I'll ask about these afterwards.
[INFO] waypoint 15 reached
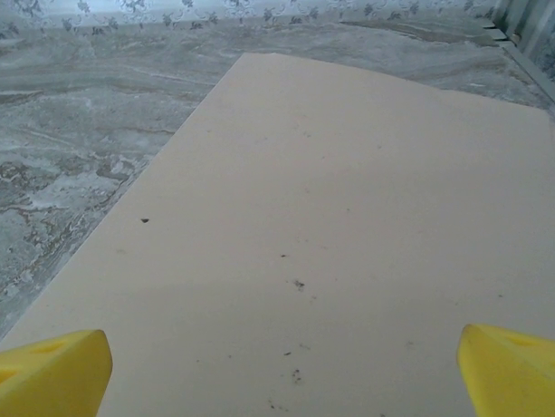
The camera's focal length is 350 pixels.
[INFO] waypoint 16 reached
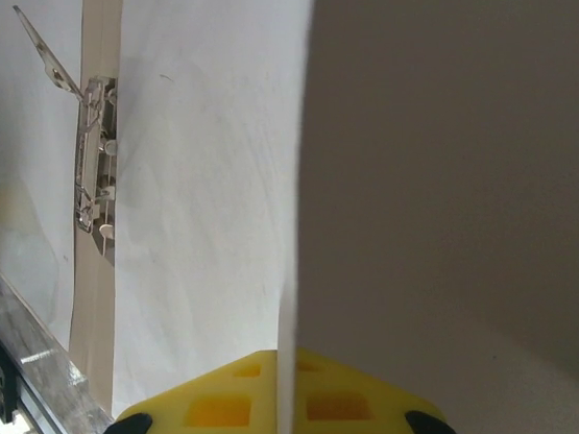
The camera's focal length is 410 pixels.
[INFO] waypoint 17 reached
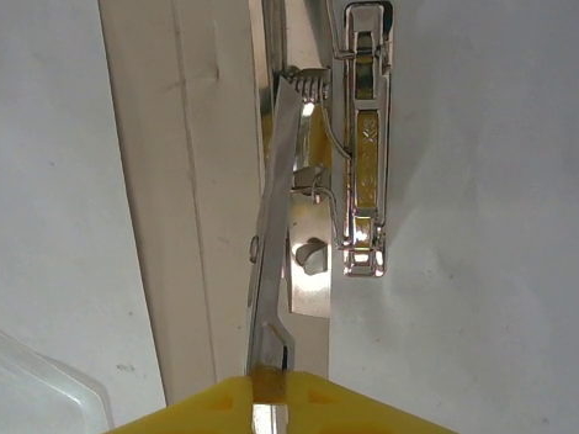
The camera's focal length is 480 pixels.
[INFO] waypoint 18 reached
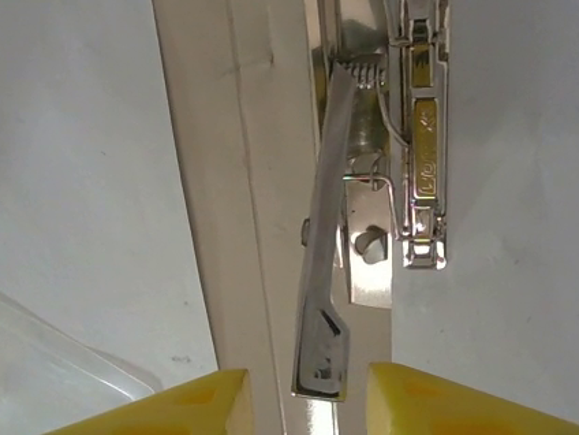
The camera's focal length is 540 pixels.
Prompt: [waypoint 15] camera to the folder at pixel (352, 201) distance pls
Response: 7.8in

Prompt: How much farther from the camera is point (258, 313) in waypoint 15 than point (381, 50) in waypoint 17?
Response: 1.7in

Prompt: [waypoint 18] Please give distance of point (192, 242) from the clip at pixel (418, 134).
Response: 2.9in

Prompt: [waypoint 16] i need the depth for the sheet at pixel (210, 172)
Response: 6.7in

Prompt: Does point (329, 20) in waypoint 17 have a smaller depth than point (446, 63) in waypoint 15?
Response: yep

